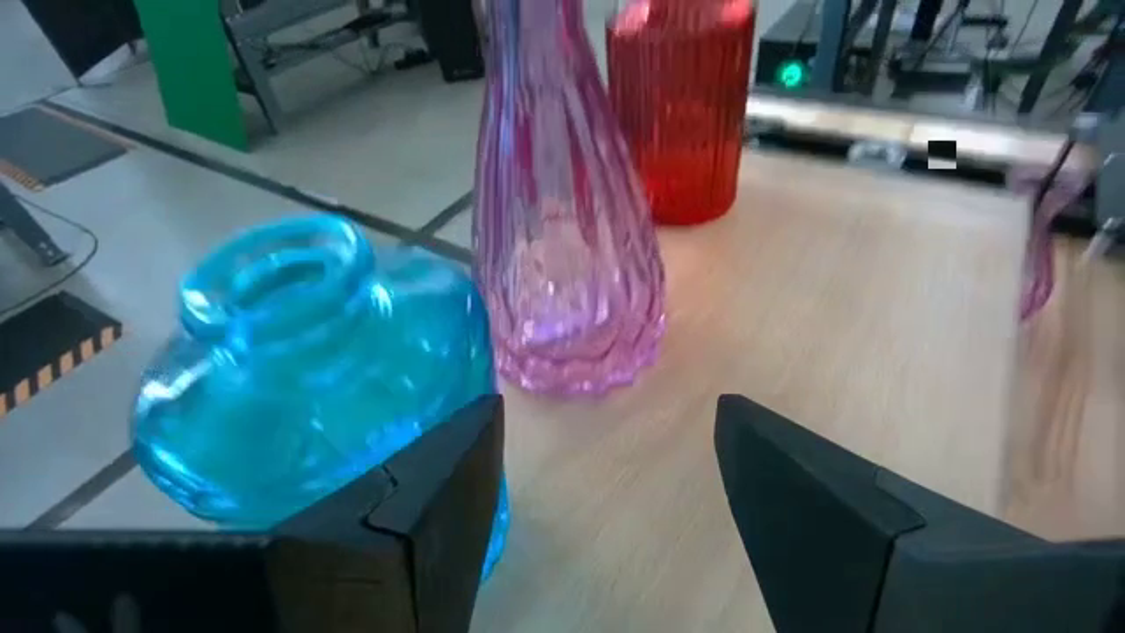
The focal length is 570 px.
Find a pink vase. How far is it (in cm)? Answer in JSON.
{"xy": [563, 248], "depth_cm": 17.3}
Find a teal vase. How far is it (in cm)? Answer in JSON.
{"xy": [319, 396], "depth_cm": 9.7}
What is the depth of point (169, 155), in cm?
291.8
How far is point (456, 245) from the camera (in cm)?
205.6
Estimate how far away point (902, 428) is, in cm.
17.5
